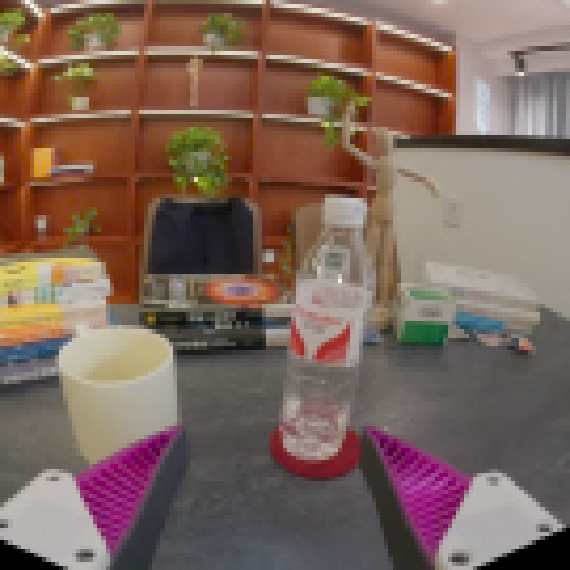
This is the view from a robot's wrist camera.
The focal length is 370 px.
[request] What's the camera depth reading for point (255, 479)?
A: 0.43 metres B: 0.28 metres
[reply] B
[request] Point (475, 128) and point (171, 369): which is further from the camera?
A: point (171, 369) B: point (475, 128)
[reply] B
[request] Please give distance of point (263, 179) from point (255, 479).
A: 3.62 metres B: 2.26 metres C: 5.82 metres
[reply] B
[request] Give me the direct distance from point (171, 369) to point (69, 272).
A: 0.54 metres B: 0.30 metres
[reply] B
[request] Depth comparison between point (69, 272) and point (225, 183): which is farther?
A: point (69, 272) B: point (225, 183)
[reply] B
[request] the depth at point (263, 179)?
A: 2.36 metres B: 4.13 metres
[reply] A
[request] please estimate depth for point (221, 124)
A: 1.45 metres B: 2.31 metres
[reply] B
